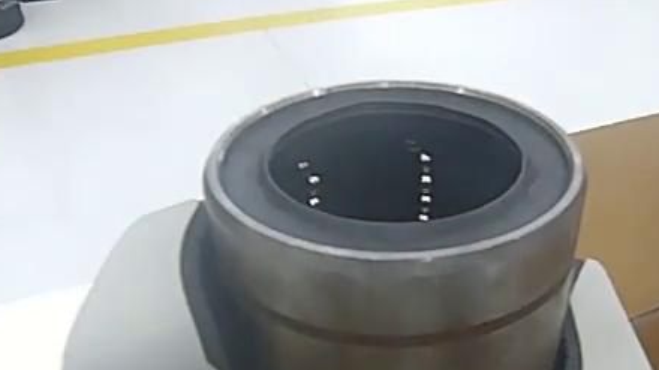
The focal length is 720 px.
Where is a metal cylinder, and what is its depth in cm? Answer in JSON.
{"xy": [393, 273], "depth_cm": 8.2}
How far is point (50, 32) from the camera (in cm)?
224.4
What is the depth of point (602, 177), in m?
0.43
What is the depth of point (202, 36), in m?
2.32
